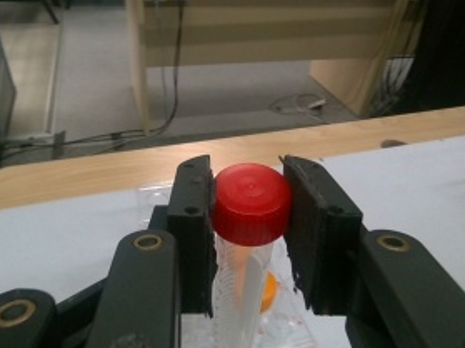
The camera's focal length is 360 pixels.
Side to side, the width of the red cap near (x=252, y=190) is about 2 centimetres.
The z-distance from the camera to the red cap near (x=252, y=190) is 10 centimetres.
